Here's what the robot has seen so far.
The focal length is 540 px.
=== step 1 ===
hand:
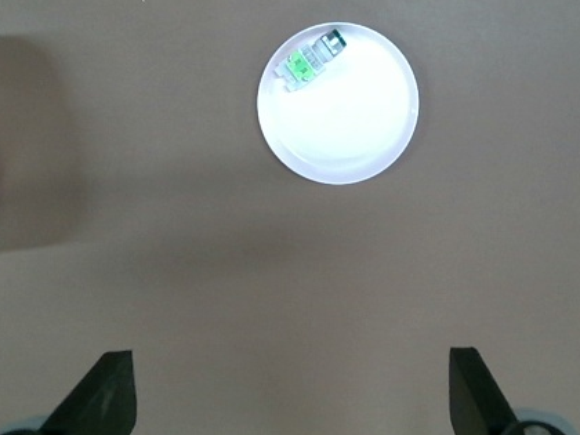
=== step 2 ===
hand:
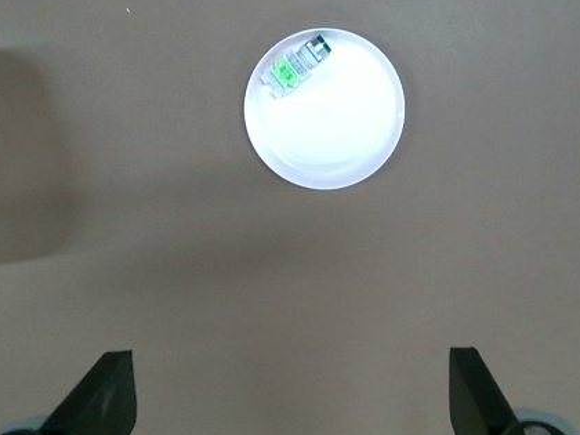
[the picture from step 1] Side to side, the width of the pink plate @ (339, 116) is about 186 millimetres.
